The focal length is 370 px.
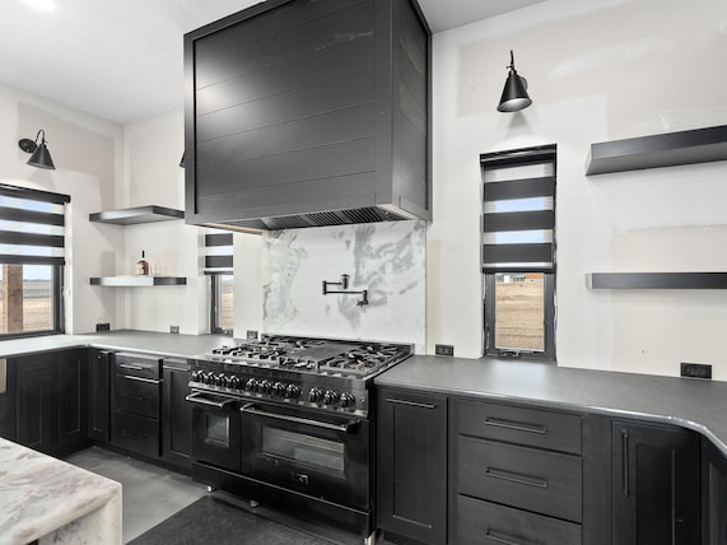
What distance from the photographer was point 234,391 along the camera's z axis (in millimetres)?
2435

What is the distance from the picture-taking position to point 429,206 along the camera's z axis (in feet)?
8.63

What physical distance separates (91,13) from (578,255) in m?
3.49

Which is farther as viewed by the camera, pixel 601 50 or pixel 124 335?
pixel 124 335

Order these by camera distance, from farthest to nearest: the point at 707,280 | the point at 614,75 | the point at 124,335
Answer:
1. the point at 124,335
2. the point at 614,75
3. the point at 707,280

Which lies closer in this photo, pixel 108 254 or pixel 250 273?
pixel 250 273

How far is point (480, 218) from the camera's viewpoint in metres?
2.51

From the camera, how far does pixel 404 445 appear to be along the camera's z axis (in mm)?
2009

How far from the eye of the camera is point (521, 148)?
2379 millimetres

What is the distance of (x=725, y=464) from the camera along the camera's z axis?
1.28 metres

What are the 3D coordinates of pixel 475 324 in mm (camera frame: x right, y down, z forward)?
(764, 350, 2503)

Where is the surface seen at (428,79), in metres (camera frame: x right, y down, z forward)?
(0.47, -1.37, 2.63)

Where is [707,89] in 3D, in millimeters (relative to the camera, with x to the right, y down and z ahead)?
(1848, -981, 1934)

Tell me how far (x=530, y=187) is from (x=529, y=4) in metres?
1.15

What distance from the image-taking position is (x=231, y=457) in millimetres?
2491

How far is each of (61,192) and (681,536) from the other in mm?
5150

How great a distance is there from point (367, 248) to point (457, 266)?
2.26ft

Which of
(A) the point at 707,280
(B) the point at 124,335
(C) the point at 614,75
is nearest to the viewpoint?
(A) the point at 707,280

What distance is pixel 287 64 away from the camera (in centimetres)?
237

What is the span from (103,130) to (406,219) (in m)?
3.60

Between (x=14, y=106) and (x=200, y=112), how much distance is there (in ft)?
6.73

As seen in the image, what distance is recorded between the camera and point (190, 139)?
280cm

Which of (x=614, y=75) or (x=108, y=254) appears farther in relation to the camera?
(x=108, y=254)
